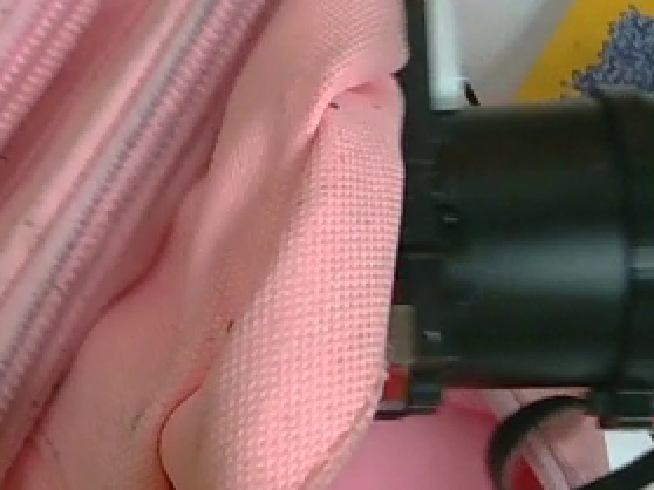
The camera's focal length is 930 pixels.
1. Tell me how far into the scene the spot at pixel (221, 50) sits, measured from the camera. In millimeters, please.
about 125 mm
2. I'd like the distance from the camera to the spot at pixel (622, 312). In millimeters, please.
about 159 mm
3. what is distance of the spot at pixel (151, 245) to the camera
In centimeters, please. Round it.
about 13 cm
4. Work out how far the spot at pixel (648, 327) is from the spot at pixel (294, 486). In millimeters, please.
about 93 mm
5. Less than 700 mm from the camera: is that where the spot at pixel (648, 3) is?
yes
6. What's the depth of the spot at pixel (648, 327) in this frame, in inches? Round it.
about 6 in
